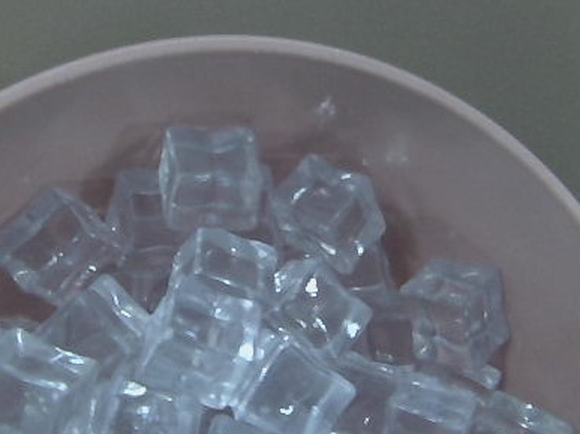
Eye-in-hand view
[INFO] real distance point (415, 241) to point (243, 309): 0.063 meters
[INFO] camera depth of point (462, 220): 0.195 meters
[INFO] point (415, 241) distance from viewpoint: 0.211 meters
